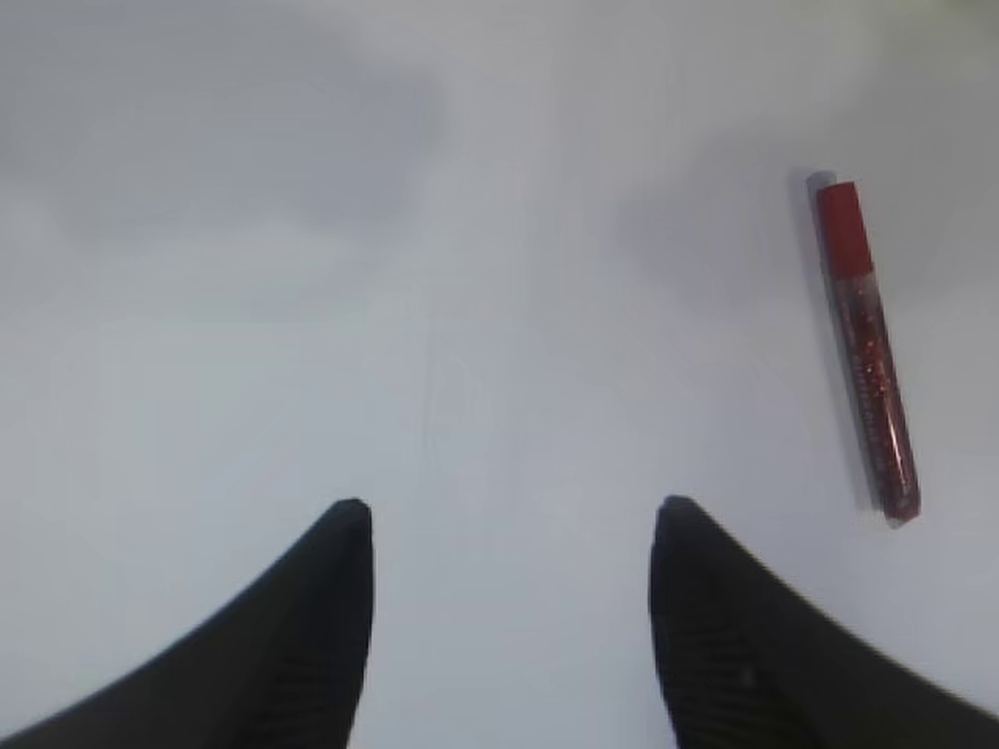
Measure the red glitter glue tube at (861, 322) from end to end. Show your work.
Real size ≈ 12.6 cm
Opposite edges: (833, 186), (902, 522)
Size in the image = √((902 - 833)² + (522 - 186)²) = 343 px
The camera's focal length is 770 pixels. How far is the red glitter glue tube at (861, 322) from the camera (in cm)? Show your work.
Distance from the camera = focal length · real size / size in the image = 770 · 12.6 / 343 = 28.3 cm
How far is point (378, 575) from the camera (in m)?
0.275
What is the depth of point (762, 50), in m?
0.269
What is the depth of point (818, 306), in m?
0.282
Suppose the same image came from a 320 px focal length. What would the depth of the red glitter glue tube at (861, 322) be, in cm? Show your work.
Distance from the camera = focal length · real size / size in the image = 320 · 12.6 / 343 = 11.8 cm
